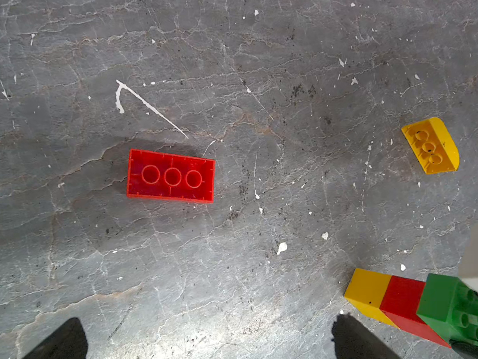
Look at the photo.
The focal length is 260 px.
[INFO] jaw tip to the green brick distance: 18 cm.
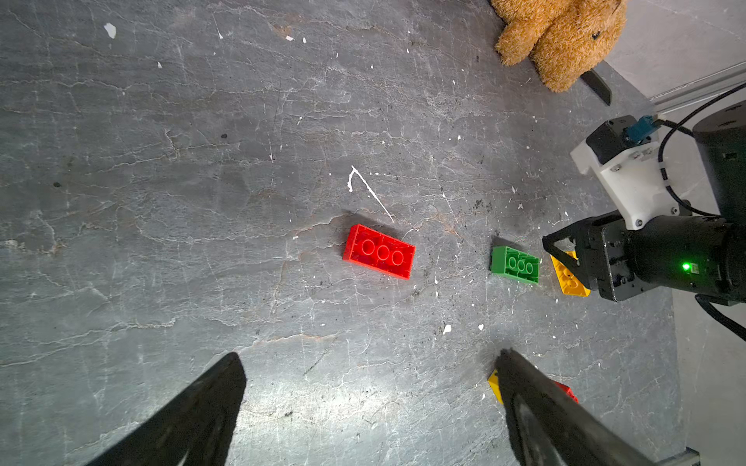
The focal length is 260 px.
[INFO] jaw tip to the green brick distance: 28 cm.
